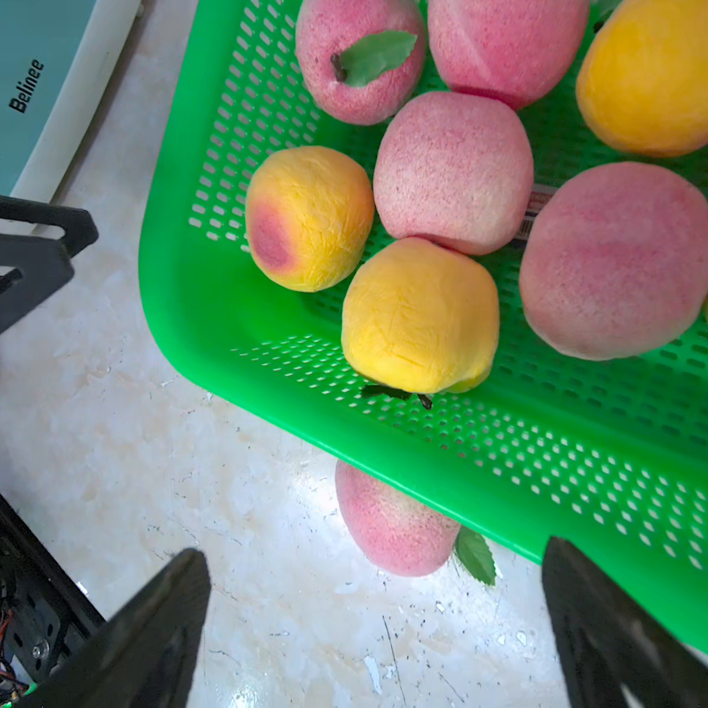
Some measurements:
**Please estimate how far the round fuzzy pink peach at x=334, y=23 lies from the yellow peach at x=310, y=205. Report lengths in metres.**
Approx. 0.091 metres

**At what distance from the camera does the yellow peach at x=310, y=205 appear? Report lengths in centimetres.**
Approx. 19.9 centimetres

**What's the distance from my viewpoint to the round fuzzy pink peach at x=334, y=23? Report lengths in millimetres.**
Approx. 206 millimetres

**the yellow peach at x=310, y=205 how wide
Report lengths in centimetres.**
Approx. 6.7 centimetres

